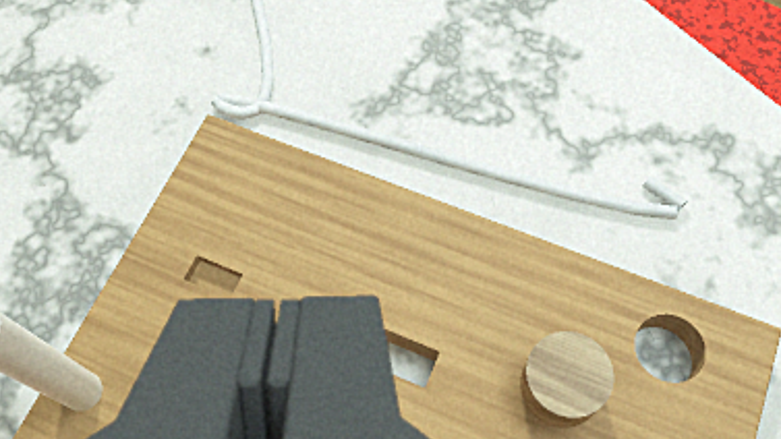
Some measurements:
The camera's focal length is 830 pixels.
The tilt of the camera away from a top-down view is 24°.
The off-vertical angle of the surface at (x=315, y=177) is 90°.
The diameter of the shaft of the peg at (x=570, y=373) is 25 mm.
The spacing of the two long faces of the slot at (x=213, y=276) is 9 mm.
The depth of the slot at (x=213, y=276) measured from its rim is 5 mm.
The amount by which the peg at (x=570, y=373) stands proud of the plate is 16 mm.
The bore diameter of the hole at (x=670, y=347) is 21 mm.
